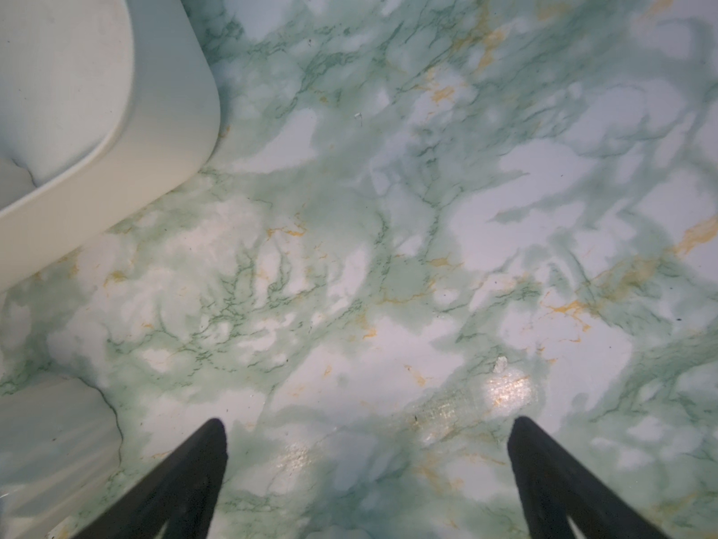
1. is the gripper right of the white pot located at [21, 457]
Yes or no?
yes
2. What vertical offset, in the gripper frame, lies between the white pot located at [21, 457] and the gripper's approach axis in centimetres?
9.0 centimetres down
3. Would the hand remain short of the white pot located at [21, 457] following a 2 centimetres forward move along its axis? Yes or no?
yes
